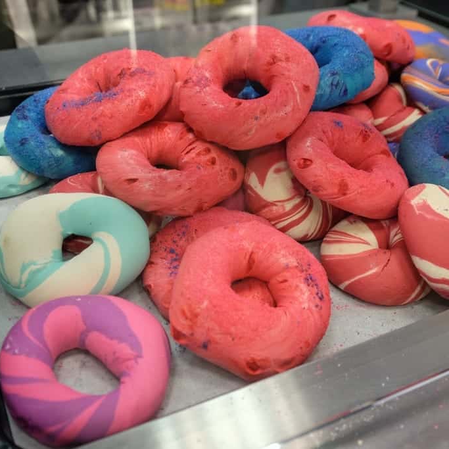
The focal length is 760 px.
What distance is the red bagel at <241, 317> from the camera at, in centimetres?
49.0

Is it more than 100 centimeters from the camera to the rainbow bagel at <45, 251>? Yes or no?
No

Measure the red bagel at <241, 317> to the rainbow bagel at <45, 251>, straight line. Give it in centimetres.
15.8

